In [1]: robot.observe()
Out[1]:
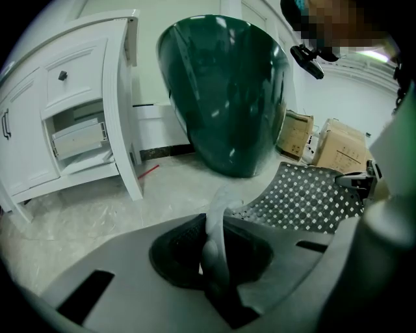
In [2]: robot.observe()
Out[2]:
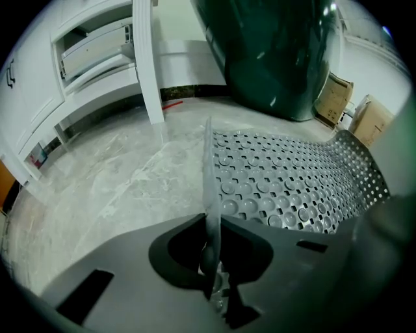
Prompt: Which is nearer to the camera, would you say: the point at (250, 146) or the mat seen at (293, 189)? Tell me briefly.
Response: Closer: the mat seen at (293, 189)

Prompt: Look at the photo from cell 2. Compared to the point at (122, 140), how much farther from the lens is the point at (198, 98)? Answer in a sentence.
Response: That's about 15.1 inches.

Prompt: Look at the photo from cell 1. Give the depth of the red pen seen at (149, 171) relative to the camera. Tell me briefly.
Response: Close to 24.5 inches.

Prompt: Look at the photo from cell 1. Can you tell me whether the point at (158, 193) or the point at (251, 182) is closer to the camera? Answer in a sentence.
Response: That's the point at (158, 193).

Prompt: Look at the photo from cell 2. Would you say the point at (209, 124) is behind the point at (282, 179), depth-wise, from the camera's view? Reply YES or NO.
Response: YES

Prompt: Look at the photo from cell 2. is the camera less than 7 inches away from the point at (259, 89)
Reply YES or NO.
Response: NO

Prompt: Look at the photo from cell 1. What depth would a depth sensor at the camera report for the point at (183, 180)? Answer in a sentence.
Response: That's 21.9 inches.

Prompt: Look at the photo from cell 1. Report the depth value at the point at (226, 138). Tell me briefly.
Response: About 16.6 inches from the camera.

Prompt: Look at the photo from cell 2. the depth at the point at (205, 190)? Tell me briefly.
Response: Around 5.7 inches.

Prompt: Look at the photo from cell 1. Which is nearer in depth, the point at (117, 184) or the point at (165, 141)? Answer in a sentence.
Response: That's the point at (117, 184).

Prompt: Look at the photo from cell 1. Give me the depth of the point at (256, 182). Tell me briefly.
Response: About 21.4 inches from the camera.

